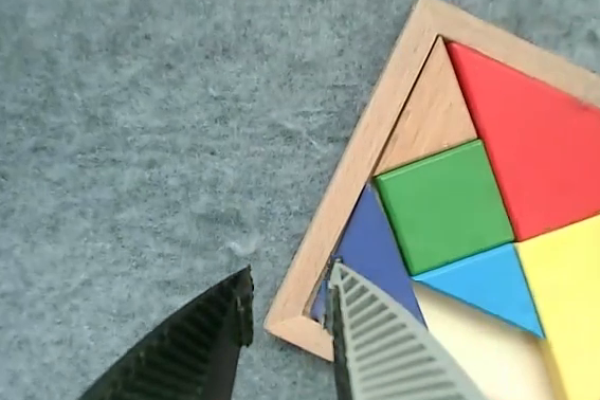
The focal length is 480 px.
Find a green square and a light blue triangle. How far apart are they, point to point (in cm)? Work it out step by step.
Green square: pixel (442, 202), depth: about 15.3 cm
Light blue triangle: pixel (487, 280), depth: about 15.5 cm
Gap in the image plane: about 2.9 cm
Depth gap = 15.5 - 15.3 = 0.2 cm
Distance = sqrt(gap in the image plane^2 + depth gap^2) = sqrt(2.9^2 + 0.2^2) = 2.9 cm
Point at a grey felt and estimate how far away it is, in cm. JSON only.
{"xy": [148, 114], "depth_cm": 16.3}
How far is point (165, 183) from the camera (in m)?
0.165
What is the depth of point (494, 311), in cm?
15.6
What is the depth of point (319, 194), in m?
0.164
